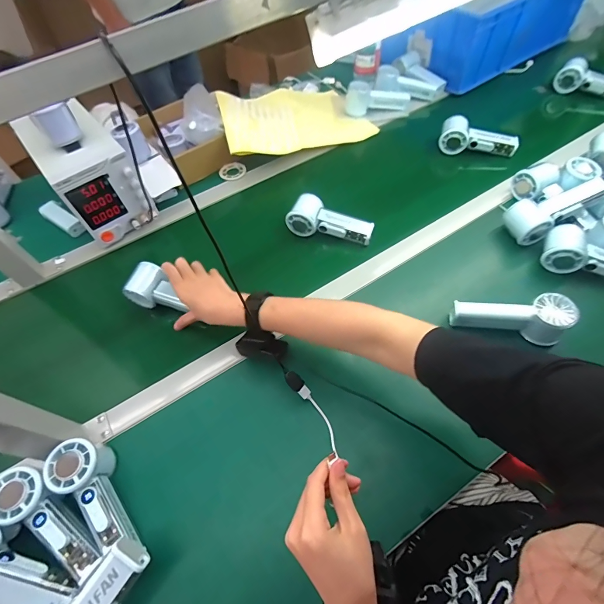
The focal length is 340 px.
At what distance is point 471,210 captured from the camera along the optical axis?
739 millimetres

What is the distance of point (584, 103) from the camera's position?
920mm

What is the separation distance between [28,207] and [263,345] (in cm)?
69.8

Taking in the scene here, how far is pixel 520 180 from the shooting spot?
645 millimetres

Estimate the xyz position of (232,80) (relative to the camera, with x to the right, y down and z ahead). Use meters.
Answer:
(-0.439, -1.397, 2.162)

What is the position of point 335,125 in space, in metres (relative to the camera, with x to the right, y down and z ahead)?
(0.081, -0.423, 0.824)

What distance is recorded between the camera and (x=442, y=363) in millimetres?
324

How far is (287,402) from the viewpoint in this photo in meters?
0.482

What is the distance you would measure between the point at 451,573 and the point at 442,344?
263mm

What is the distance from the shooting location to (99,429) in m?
0.473

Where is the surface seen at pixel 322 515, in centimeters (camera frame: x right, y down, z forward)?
(1.7, 17.8, 28.6)

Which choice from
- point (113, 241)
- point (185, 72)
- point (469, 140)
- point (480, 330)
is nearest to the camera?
point (480, 330)

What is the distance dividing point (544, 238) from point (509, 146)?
10.66 inches

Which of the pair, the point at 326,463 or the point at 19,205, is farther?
the point at 19,205

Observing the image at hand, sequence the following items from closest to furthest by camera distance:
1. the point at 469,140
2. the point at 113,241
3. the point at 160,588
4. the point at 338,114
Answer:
1. the point at 160,588
2. the point at 113,241
3. the point at 469,140
4. the point at 338,114

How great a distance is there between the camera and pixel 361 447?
0.449 meters

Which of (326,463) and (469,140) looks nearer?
(326,463)

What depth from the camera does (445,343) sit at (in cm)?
33.0

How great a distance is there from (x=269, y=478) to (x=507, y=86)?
1.246m

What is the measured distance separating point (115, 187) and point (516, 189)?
740 mm

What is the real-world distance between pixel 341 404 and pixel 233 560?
0.729 feet

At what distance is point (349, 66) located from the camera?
93.5cm
